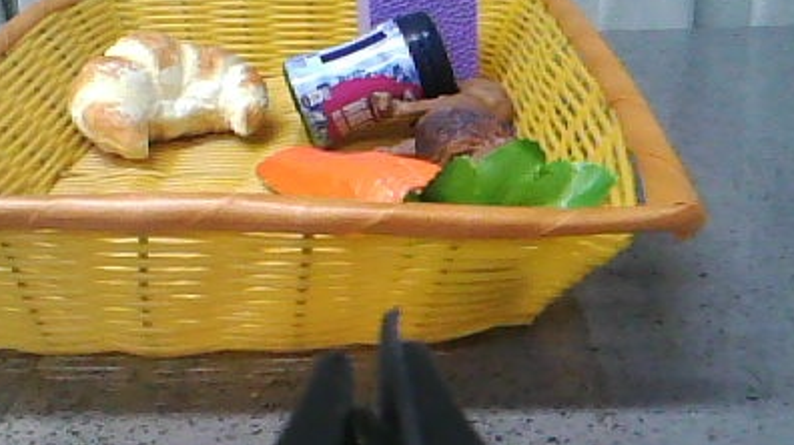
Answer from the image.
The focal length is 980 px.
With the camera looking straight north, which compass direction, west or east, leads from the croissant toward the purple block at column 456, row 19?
East.

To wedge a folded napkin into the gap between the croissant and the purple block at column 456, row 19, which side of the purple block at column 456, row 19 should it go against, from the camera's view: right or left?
Left.

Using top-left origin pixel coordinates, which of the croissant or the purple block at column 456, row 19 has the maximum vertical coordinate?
The croissant.

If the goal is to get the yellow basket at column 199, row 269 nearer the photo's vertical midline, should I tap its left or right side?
Left.

